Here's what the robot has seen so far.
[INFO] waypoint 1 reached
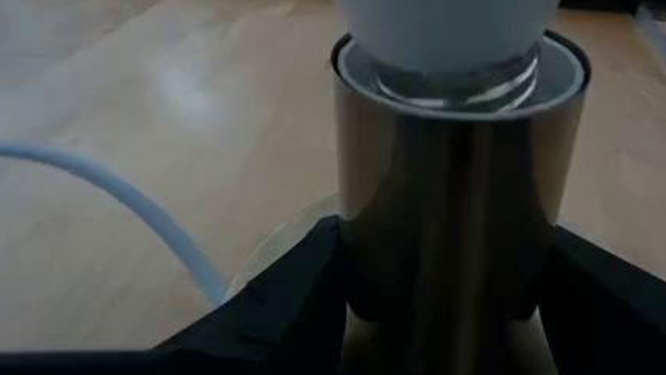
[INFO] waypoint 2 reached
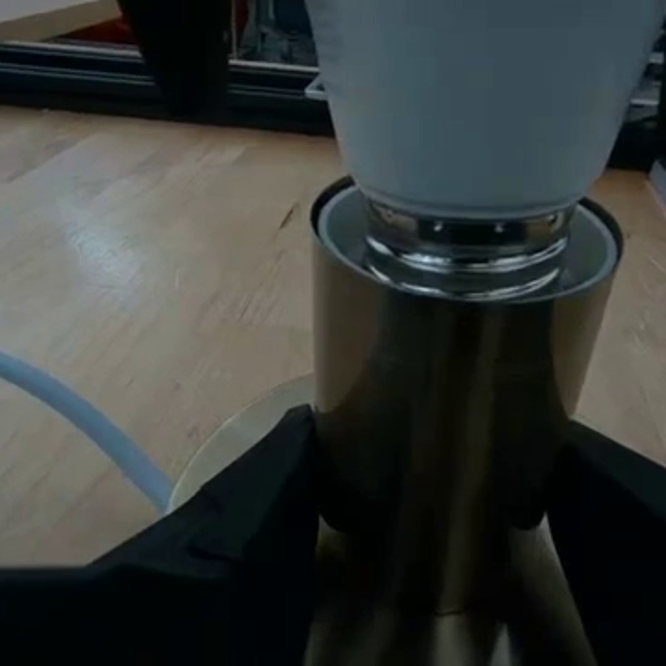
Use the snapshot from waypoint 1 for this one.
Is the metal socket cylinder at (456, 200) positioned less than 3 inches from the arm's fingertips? yes
